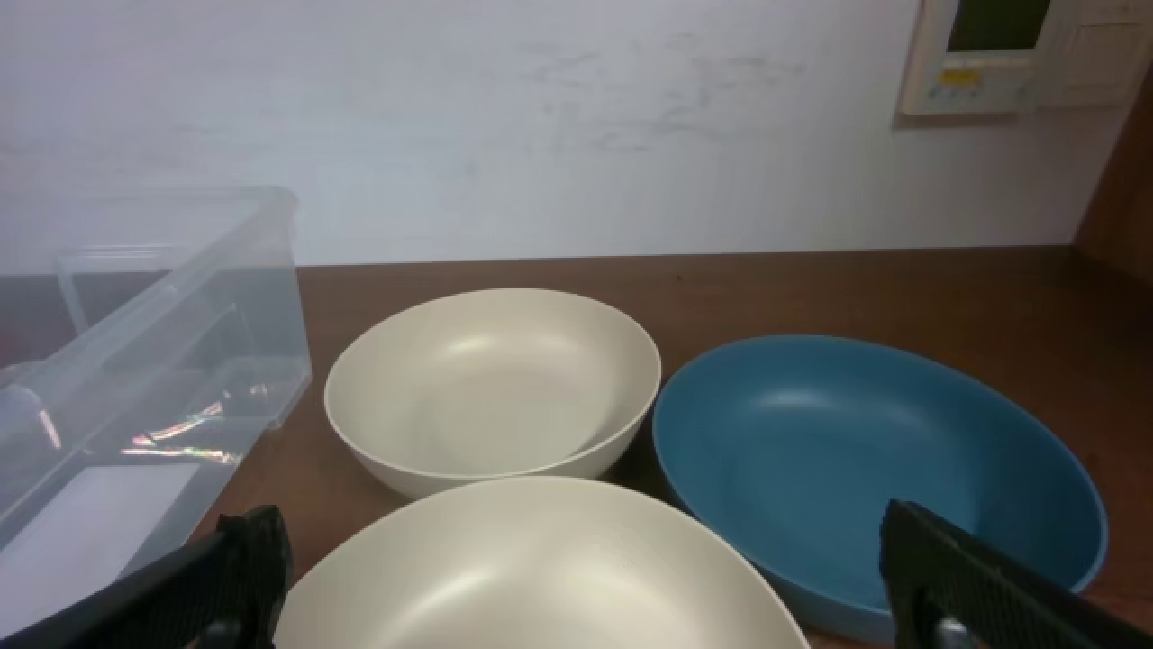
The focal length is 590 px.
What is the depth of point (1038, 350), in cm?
44.9
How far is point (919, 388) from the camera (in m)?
0.350
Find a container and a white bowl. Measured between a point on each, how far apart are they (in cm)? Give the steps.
Container: pixel (154, 348), depth ≈ 28.5 cm
White bowl: pixel (494, 386), depth ≈ 41.9 cm
Gap in the image plane ≈ 15.4 cm
Depth gap = 41.9 − 28.5 = 13.4 cm
Distance = √(gap in the image plane² + depth gap²) = √(15.4² + 13.4²) = 20.4 cm
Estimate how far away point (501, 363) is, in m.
0.439
